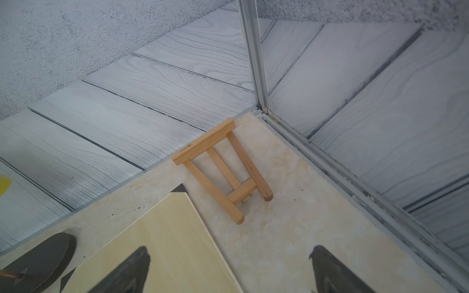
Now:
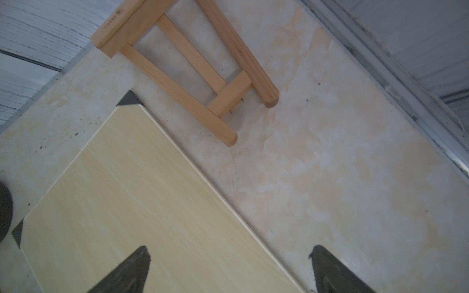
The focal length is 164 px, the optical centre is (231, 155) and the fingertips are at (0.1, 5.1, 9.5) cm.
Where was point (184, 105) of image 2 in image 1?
[213, 194]
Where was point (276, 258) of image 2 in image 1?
out of view
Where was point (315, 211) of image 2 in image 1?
[305, 290]
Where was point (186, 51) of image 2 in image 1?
[220, 165]
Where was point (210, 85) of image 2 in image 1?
[231, 185]
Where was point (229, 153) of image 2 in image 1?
[238, 232]
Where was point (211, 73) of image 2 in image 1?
[233, 178]
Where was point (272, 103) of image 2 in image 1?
[268, 198]
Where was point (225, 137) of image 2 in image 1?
[235, 216]
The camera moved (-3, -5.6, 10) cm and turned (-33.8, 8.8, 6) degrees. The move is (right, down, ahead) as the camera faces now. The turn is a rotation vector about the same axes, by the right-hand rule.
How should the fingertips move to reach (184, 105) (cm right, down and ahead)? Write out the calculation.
In image 1: (213, 194)
Lens distortion: small
With the camera's turn undone = (213, 194) rotated by (33.8, -8.8, -6) degrees = (184, 97)
Parallax in y = 97 - 105 = -8 px, too small to triangulate
Estimated depth ≈ 21.1 cm
Right of the camera ≈ -6.1 cm
Down from the camera ≈ -6.0 cm
Offset = (right, down, depth) - fingertips = (-6.1, -6.0, 21.1) - (0.1, 5.1, 9.5) = (-6.2, -11.1, 11.6) cm
Between the fingers? no
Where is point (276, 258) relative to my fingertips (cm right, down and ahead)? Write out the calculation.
In image 1: out of view, so can't triangulate
Estimated depth ≈ 19.7 cm
Right of the camera ≈ 5.4 cm
Down from the camera ≈ 11.5 cm
Offset = (right, down, depth) - fingertips = (5.4, 11.5, 19.7) - (0.1, 5.1, 9.5) = (5.3, 6.4, 10.2) cm
Between the fingers? no
